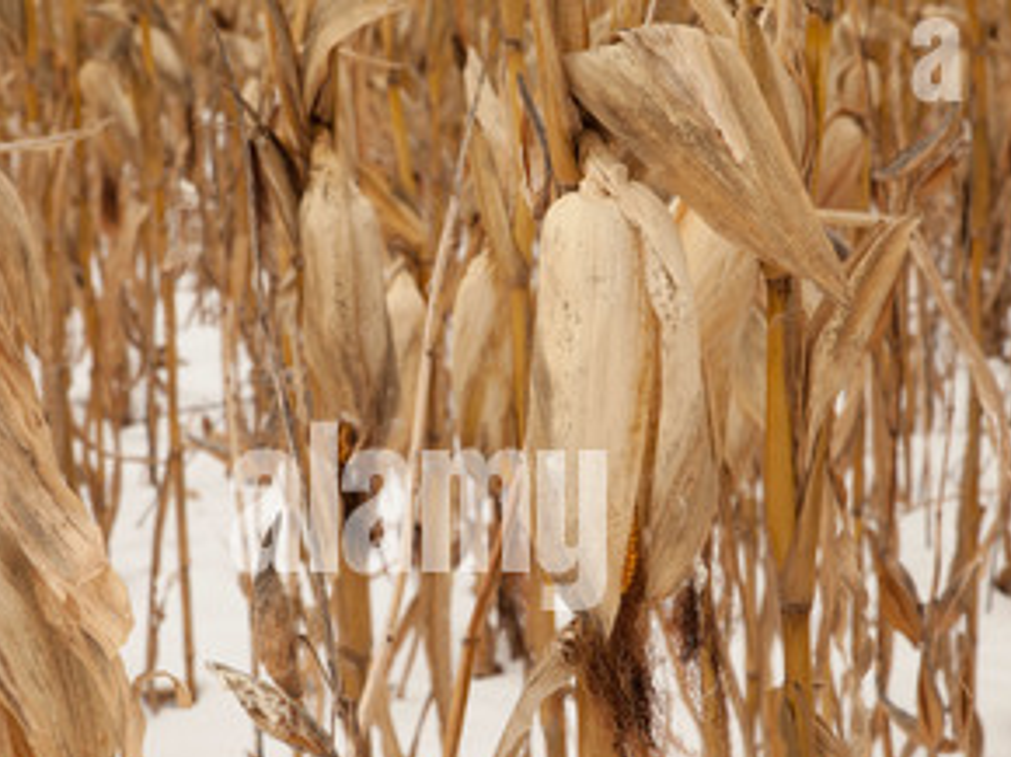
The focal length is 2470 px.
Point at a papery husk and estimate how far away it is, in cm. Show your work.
Position in the image: (625, 378)
Endpoints: (597, 155), (653, 598)
Apparent span = sqrt((653 - 597)^2 + (598 - 155)^2) = 447 px
Actual span ≈ 22.0 cm
Depth = focal length * actual span / apparent span = 2470 * 22.0 / 447 = 121.6 cm
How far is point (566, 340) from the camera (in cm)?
121.6
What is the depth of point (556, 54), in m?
1.218
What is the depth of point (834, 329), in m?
1.461
